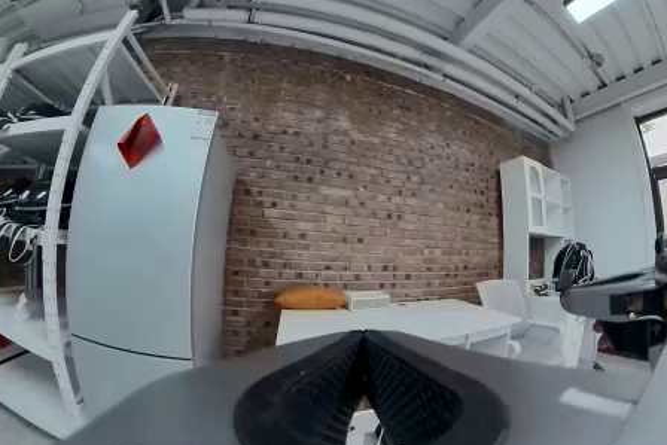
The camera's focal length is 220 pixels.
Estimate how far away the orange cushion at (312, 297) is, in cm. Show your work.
Real size: about 36.2 cm
Opposite edges: (276, 297), (344, 297)
Size in pixels = 344 - 276 = 68 px
Depth = focal length * real size / size in pixels = 220 * 36.2 / 68 = 117.1 cm
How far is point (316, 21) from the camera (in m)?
1.19
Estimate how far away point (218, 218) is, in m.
0.89
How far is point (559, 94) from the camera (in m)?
2.14
